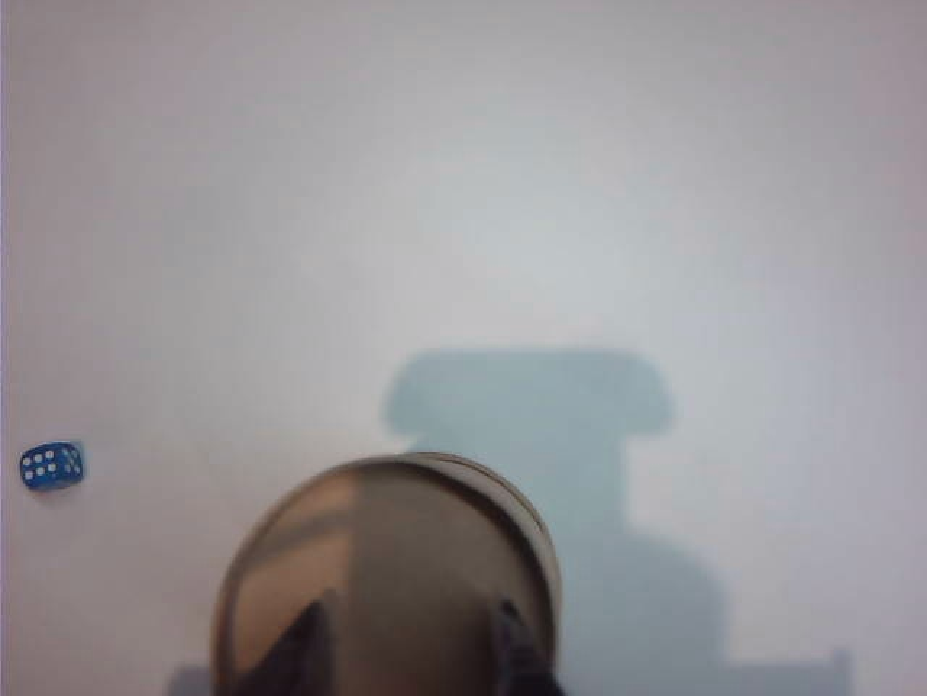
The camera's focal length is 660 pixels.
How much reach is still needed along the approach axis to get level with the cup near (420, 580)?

about 0.6 cm

